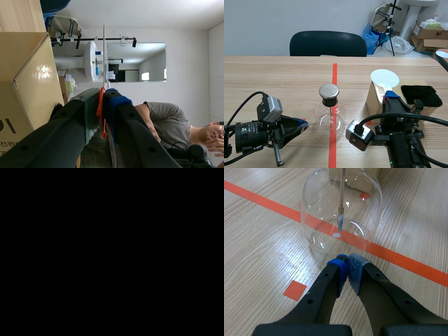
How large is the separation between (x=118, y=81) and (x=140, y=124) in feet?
9.08

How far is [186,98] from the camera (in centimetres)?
253.0

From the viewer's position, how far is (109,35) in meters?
2.56

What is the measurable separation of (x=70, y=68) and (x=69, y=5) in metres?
0.83

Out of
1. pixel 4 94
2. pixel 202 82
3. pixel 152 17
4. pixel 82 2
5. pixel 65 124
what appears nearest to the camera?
pixel 65 124

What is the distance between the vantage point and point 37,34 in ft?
0.66

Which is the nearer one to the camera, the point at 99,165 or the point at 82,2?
the point at 99,165

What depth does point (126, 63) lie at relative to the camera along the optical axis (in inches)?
126.03

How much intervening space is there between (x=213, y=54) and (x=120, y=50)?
1409 millimetres

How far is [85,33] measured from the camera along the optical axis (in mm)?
2565

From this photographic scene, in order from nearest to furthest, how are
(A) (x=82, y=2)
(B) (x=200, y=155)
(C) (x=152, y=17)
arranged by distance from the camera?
1. (B) (x=200, y=155)
2. (A) (x=82, y=2)
3. (C) (x=152, y=17)

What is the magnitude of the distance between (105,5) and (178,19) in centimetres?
99.7

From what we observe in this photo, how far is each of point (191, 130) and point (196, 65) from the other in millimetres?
1708

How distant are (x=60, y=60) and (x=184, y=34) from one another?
183.0cm

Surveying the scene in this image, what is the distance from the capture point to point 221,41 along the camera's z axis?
7.324 feet

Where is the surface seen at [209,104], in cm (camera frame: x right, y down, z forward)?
(147.0, 31.1, 251.3)

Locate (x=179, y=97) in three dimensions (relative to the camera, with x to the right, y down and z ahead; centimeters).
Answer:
(101.4, 19.8, 253.6)

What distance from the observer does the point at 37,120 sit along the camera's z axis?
0.17 metres

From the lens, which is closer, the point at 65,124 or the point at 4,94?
the point at 65,124

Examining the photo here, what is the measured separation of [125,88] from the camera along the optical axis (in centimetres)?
258.2

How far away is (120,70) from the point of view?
3.16 meters

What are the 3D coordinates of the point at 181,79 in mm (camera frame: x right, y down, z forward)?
(1037, -66, 2533)

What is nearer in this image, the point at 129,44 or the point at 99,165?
the point at 99,165
